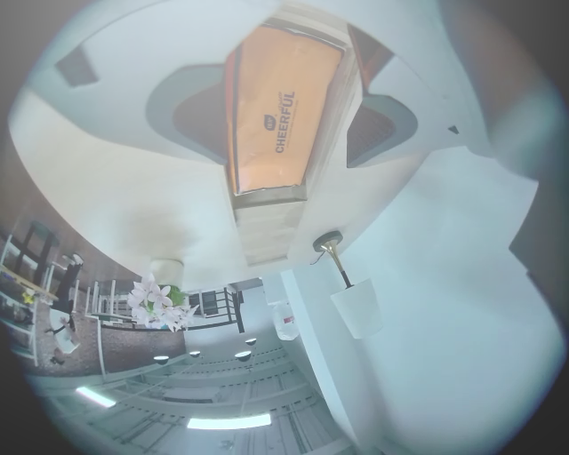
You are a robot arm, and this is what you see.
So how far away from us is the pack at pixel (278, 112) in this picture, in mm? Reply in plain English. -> 86 mm or so.
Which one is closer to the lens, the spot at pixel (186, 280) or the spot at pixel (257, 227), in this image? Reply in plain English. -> The spot at pixel (257, 227), it seems.
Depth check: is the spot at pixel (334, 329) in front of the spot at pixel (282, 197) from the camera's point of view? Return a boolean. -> False
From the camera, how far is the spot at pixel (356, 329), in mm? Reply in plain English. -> Somewhere near 336 mm.
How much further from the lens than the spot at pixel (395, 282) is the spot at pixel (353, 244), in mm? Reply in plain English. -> Close to 238 mm.
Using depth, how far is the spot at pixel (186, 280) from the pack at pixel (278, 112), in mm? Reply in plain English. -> Approximately 645 mm.
